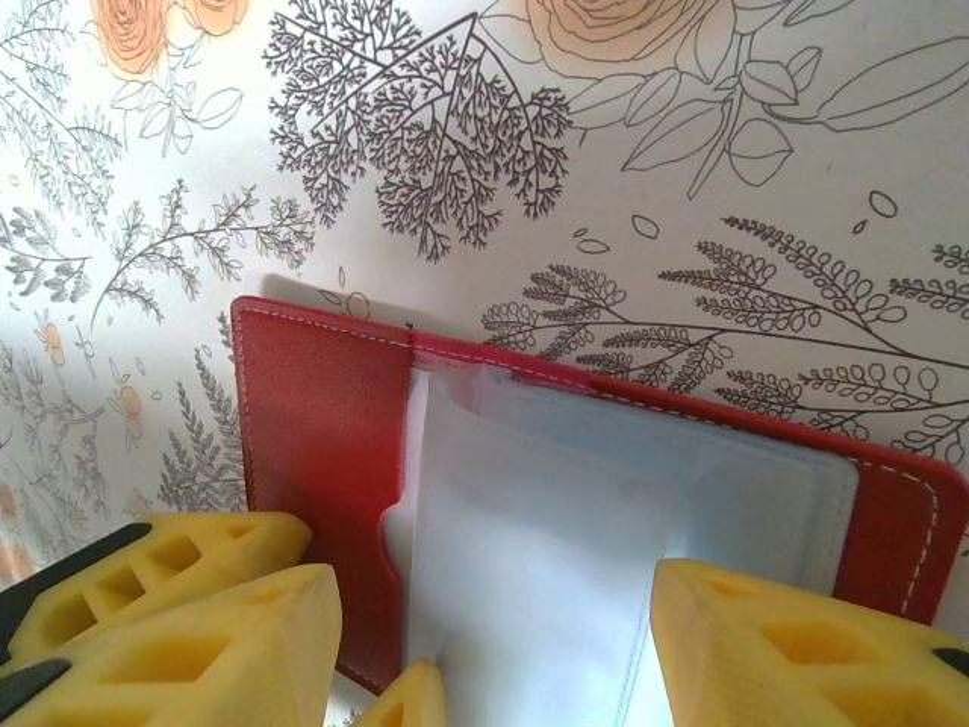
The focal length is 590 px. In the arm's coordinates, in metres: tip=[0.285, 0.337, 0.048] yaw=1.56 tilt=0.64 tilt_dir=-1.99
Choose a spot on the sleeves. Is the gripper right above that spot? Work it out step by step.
Sleeves: at (606, 530)
Where the gripper would land: (575, 519)
Offset right in the picture ≈ 0.006 m
Offset up in the picture ≈ 0.000 m
Picture right, in the arm's axes = (cos(yaw), sin(yaw)) = (cos(1.56), sin(1.56)) = (0.011, 1.000)
Picture up, in the arm's axes = (-sin(yaw), cos(yaw)) = (-1.000, 0.011)
Move = offset right × picture right + offset up × picture up = 0.006 × (0.011, 1.000) + 0.000 × (-1.000, 0.011) = (0.000, 0.006) m
Goal = tip + move = (0.285, 0.337) + (0.000, 0.006) = (0.285, 0.343) m
Distance to move = √(0.000² + 0.006²) = 0.006 m
Lined up (within 0.02 m)? 0.006 < 0.02, so yes
